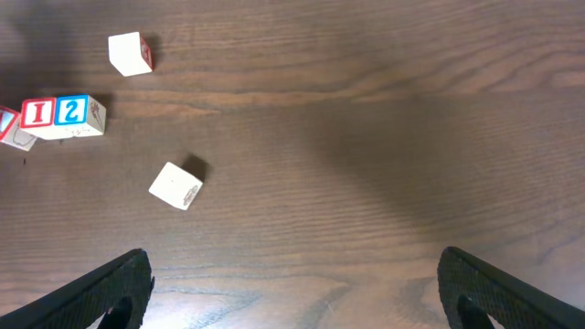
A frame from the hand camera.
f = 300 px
Question: How far ahead of the fingertips is the cream cube at (x=15, y=137), measured along the gripper's pointing direction? Tell me briefly.
Answer: About 194 mm.

Question: Compared with the jaws, is the cream cube at (x=15, y=137) on the left or the right? Tell me briefly.
Answer: Hmm, left.

